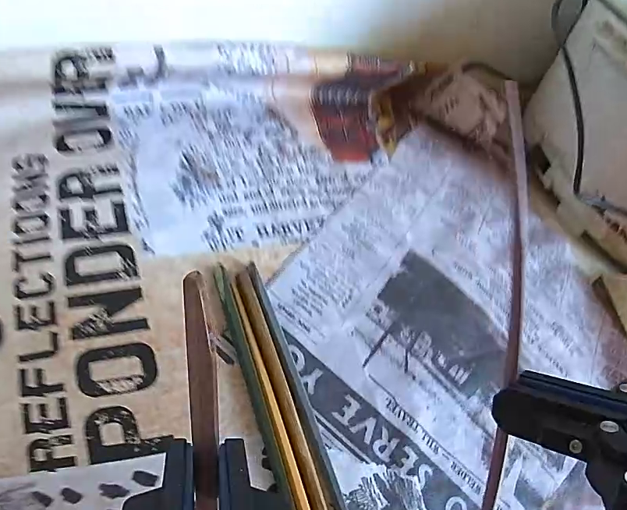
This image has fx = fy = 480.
Check whether the distance from the camera to the surface at (90, 108) is below 590 mm. Return a boolean. True
Tell me which of the surface at (75, 141) and the surface at (437, 498) is more distant from the lens. The surface at (75, 141).
When you look at this photo, can you tell me which of the two, the surface at (242, 374) or the surface at (35, 176), is positioned farther away from the camera that took it? The surface at (35, 176).
How far do you reckon the surface at (242, 374) is from the surface at (437, 498)? 122 mm.
What is the distance between the surface at (35, 176) and the surface at (90, 108), measured point to point? 79 mm.
how far away is the surface at (115, 278) from the camera in this shot 239 mm.
